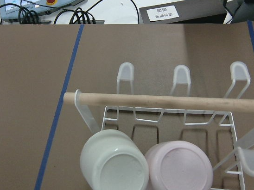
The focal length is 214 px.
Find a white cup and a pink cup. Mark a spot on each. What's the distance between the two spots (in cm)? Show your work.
White cup: pixel (115, 170), depth ≈ 20.3 cm
Pink cup: pixel (177, 170), depth ≈ 20.2 cm
Offset across the image ≈ 5.9 cm
Depth offset = 20.3 - 20.2 = 0.1 cm
Total distance = sqrt(offset across the image^2 + depth offset^2) = sqrt(5.9^2 + 0.1^2) = 5.9 cm
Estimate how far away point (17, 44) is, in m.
0.523
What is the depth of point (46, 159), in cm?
37.4
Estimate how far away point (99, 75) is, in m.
0.459
